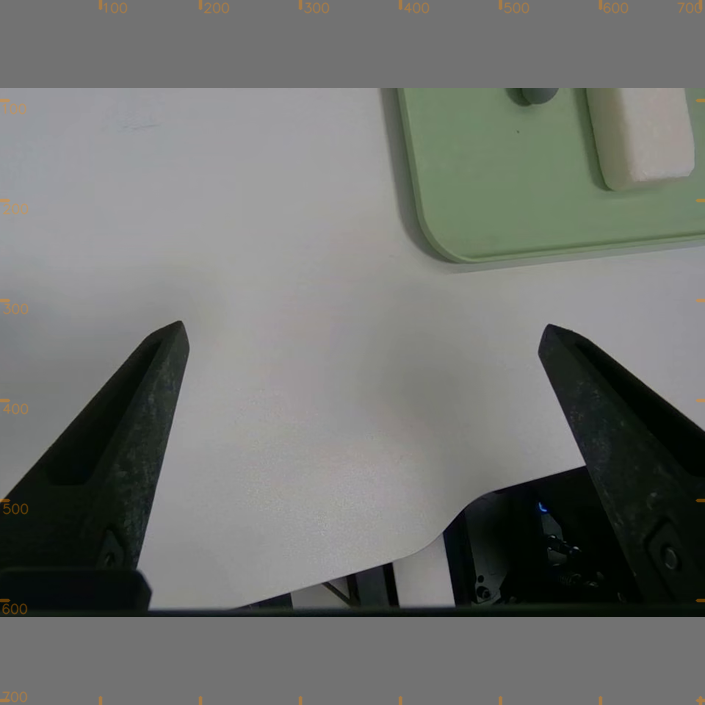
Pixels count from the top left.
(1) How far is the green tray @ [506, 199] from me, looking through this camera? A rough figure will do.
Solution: 31 centimeters
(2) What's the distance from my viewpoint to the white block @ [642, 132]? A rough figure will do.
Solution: 32 centimeters
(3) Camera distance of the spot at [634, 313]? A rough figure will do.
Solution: 34 centimeters
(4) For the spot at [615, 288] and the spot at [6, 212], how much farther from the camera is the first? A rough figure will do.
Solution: 12 centimeters
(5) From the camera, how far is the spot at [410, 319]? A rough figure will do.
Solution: 29 centimeters
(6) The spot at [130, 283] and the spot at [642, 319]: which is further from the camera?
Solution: the spot at [642, 319]
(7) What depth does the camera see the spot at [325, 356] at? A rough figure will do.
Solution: 27 centimeters
